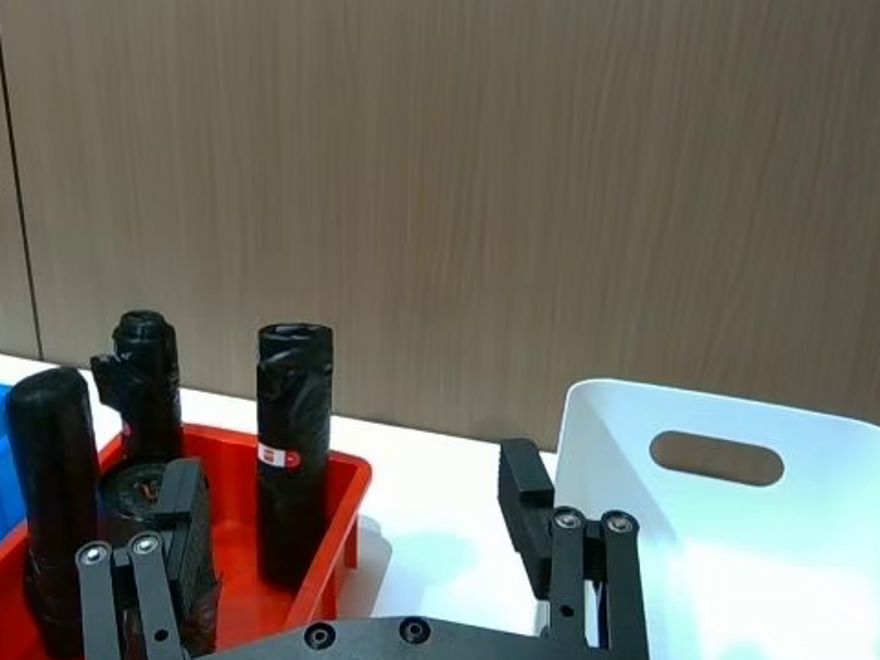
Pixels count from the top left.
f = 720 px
object length the black roll located at 296,354 ... 6.5 in.
breadth of the black roll located at 296,354 ... 1.6 in.
